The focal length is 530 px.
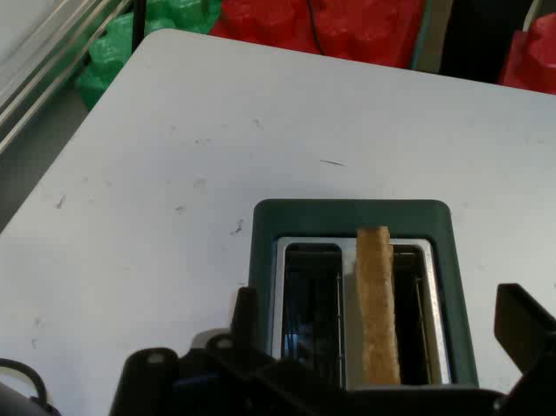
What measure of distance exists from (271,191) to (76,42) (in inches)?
16.63

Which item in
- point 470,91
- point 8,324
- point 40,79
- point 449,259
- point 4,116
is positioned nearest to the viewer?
point 449,259

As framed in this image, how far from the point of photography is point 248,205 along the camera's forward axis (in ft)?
1.792

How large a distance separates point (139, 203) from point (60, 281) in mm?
108

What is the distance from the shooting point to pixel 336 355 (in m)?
0.327

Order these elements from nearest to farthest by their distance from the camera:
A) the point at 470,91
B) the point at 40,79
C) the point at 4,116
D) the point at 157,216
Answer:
the point at 157,216
the point at 470,91
the point at 4,116
the point at 40,79

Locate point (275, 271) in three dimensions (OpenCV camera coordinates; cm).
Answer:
(-0.2, 4.0, 32.8)

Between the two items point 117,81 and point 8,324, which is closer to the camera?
point 8,324

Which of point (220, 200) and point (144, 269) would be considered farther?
point (220, 200)

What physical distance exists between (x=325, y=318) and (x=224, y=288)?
13.9 cm

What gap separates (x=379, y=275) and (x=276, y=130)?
0.372m

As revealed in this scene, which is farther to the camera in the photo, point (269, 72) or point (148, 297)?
point (269, 72)

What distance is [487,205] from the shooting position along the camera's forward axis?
20.87 inches

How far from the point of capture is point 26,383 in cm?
44.9

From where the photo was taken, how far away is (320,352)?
0.373 meters

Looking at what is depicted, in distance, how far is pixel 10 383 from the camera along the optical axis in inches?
17.75

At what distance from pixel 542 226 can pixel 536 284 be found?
65 millimetres

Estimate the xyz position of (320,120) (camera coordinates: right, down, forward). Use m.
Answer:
(0.049, -0.101, 0.611)

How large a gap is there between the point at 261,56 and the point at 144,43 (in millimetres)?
161

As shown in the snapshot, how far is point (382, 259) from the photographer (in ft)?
0.875

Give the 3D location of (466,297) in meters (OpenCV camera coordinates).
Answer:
(0.167, 0.080, 0.474)

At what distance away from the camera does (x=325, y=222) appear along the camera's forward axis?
338 millimetres

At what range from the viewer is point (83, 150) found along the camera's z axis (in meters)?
0.604
